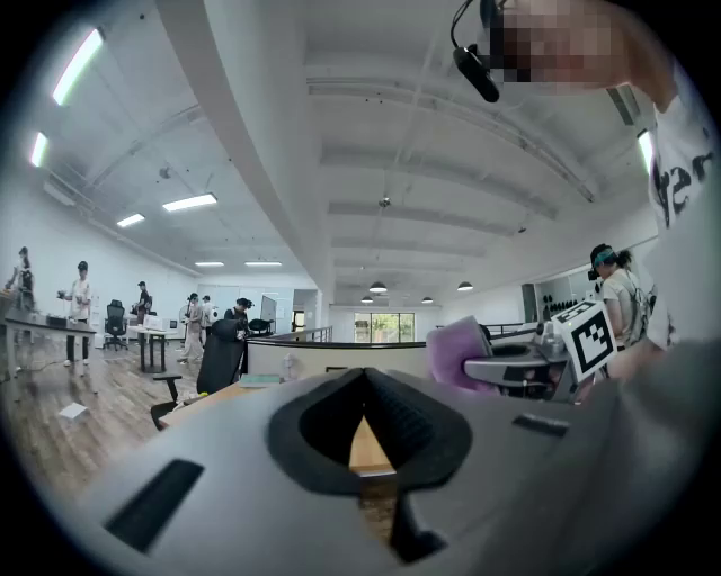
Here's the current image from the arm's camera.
What distance is the point at x=390, y=219 from the camera at? Answer: 3.75 metres.
Along the viewing direction, how far away is the point at x=424, y=210? Answer: 3.52 metres.
Can you estimate how far the point at x=391, y=234 is from the point at x=245, y=210? Answer: 3.54 metres.
